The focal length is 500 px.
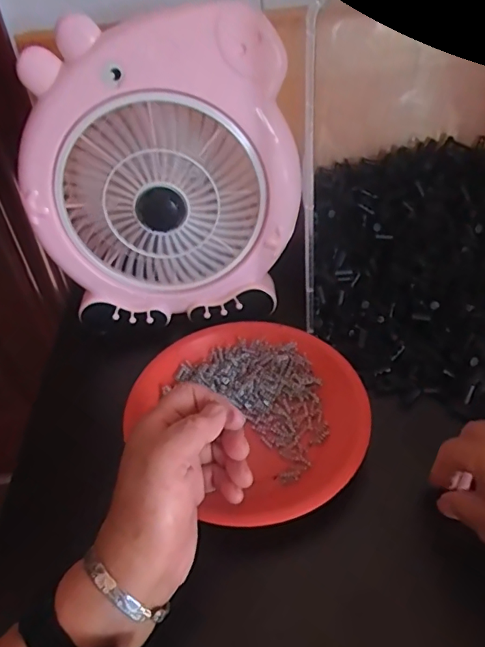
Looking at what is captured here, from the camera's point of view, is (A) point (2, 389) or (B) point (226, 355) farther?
(A) point (2, 389)

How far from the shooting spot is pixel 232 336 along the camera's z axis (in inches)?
18.95

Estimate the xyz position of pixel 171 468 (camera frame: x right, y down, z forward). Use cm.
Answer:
(-3.9, 7.8, 27.3)

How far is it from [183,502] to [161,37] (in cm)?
32.5

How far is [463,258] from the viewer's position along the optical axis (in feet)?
1.61

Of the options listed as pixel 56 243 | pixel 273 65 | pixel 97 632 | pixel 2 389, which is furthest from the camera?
pixel 2 389

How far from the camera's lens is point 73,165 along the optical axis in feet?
1.51

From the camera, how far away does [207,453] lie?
1.116ft

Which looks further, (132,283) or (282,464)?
(132,283)

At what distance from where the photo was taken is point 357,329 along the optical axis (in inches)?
18.79

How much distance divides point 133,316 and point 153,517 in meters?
0.27

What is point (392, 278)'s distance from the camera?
19.31 inches

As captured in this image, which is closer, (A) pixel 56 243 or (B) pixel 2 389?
(A) pixel 56 243

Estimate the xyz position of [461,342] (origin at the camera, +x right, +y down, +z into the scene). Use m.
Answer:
(0.196, 0.017, 0.452)

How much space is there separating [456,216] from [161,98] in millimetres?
306

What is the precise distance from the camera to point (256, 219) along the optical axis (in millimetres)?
461

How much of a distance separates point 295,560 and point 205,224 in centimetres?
29.9

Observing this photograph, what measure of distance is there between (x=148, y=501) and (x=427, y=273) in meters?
0.35

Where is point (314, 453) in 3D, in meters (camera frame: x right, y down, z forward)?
(0.058, 0.105, 0.408)

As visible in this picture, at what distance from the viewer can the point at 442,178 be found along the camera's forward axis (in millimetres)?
508

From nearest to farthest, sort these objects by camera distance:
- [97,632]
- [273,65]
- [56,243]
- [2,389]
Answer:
1. [97,632]
2. [273,65]
3. [56,243]
4. [2,389]

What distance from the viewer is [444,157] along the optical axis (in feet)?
1.68

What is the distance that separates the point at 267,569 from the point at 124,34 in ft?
1.41
